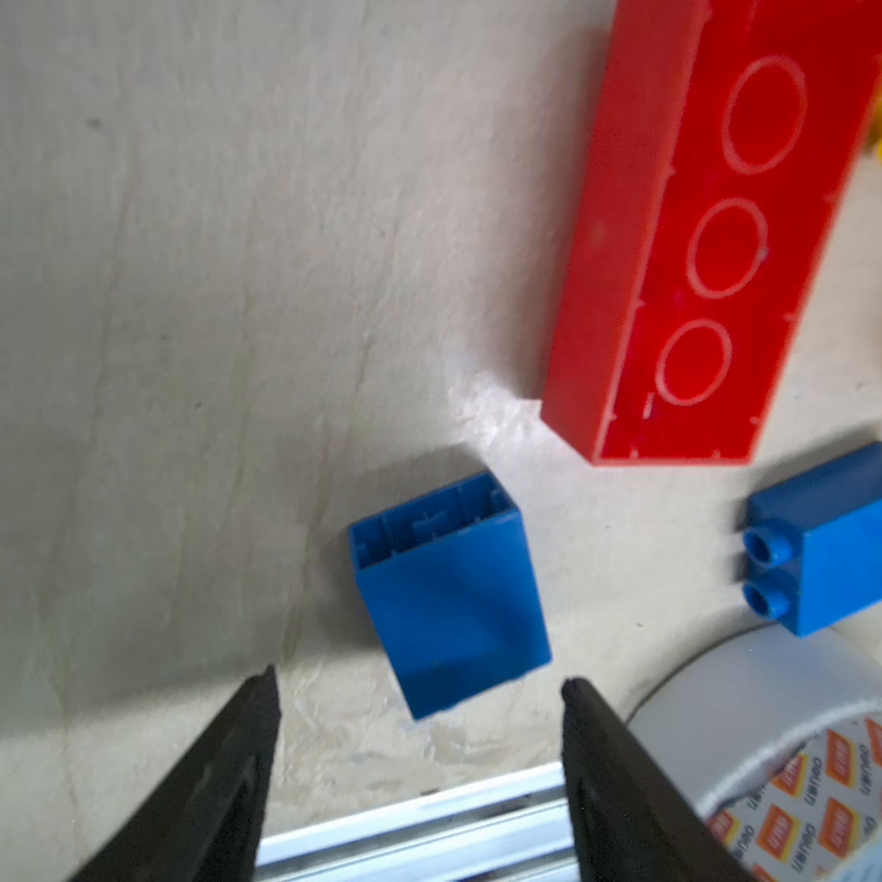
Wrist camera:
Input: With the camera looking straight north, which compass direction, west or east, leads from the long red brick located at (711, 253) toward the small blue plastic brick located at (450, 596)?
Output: West.
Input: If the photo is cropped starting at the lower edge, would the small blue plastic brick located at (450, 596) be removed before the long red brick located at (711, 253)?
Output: Yes.
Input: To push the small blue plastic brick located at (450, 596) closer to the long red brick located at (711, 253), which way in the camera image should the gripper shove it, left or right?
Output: Right.
